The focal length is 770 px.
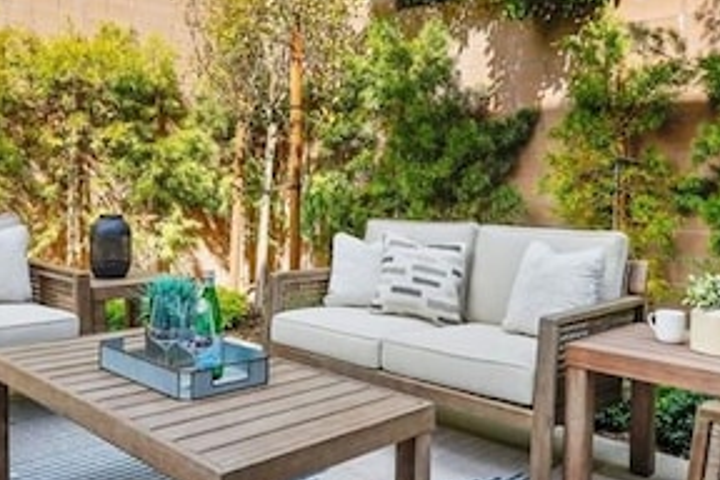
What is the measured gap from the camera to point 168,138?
224 inches

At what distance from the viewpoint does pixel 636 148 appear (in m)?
4.41

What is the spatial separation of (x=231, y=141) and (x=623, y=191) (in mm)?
2860

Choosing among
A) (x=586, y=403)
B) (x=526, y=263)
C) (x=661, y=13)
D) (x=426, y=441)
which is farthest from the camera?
(x=661, y=13)

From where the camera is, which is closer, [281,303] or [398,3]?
[281,303]

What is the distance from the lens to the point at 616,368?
2.74 m

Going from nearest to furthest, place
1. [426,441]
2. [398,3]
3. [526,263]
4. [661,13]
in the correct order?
1. [426,441]
2. [526,263]
3. [661,13]
4. [398,3]

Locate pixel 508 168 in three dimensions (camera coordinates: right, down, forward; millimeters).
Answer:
(942, -471, 5063)

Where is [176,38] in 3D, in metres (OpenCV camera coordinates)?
(-1.50, -1.64, 6.04)

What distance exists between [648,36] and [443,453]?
2590mm

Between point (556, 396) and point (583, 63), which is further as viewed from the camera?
point (583, 63)

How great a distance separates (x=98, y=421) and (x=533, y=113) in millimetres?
3558

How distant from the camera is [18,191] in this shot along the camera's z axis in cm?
501

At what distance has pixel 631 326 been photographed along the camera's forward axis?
325 centimetres

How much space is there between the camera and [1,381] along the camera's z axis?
264 cm

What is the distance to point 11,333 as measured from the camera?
337 centimetres

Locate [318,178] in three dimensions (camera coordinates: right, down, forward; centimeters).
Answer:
(-31, -45, 556)

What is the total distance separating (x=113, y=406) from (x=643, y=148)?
3.30 meters

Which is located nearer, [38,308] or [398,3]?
[38,308]

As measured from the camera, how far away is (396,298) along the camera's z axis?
12.3 feet

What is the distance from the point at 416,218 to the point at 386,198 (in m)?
0.31

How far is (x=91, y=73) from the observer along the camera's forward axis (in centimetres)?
519

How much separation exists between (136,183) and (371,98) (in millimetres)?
1810
